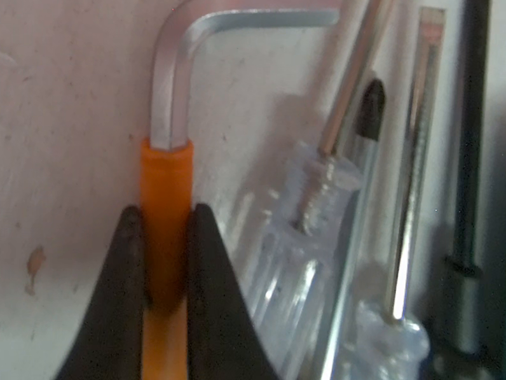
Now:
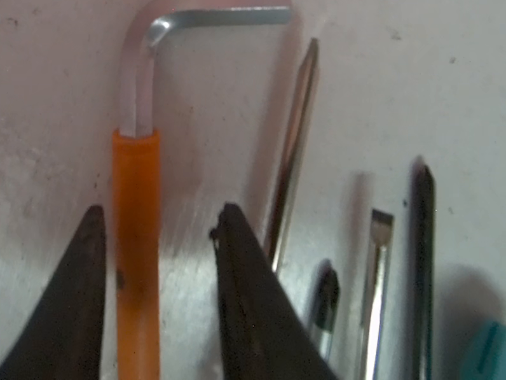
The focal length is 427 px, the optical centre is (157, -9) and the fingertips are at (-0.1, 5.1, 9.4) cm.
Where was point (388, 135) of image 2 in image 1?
out of view
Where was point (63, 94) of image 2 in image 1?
out of view
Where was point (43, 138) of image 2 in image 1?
out of view
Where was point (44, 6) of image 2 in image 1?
out of view
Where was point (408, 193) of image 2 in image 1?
[460, 6]
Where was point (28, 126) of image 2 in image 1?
out of view
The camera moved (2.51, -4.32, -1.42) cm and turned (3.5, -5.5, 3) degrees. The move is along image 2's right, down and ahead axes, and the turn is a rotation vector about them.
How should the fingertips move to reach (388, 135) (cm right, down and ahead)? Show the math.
Same point in image 1: out of view, so can't triangulate
Depth ≈ 11.0 cm
Right of the camera ≈ 6.0 cm
Down from the camera ≈ 3.5 cm
From the fingertips = (right, down, depth) - fingertips = (6.0, 3.5, 11.0) - (-0.1, 5.1, 9.4) = (6.1, -1.6, 1.6) cm
Between the fingers? no
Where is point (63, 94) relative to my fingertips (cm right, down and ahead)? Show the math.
Same point in image 1: out of view, so can't triangulate
Depth ≈ 10.7 cm
Right of the camera ≈ -2.4 cm
Down from the camera ≈ 2.4 cm
From the fingertips = (right, down, depth) - fingertips = (-2.4, 2.4, 10.7) - (-0.1, 5.1, 9.4) = (-2.3, -2.7, 1.3) cm
Between the fingers? no
